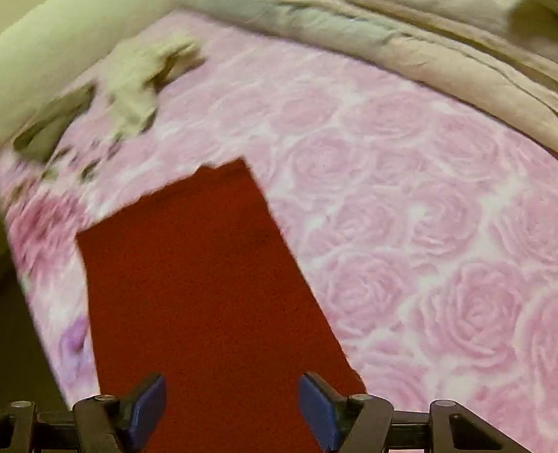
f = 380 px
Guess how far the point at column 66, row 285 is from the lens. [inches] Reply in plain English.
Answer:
Along the camera's viewing axis, the point at column 66, row 285 is 20.7 in out.
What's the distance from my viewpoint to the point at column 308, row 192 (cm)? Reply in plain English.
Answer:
Relative to the camera, the point at column 308, row 192 sits at a depth of 52.5 cm.
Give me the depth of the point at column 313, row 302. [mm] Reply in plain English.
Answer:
Along the camera's viewing axis, the point at column 313, row 302 is 386 mm out.
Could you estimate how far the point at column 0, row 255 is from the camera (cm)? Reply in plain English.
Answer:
The point at column 0, row 255 appears at a camera distance of 132.5 cm.
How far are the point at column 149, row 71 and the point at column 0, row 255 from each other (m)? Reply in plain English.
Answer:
In the real scene, the point at column 149, row 71 and the point at column 0, row 255 are separated by 1.173 m, point to point.
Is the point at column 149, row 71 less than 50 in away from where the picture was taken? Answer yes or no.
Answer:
yes
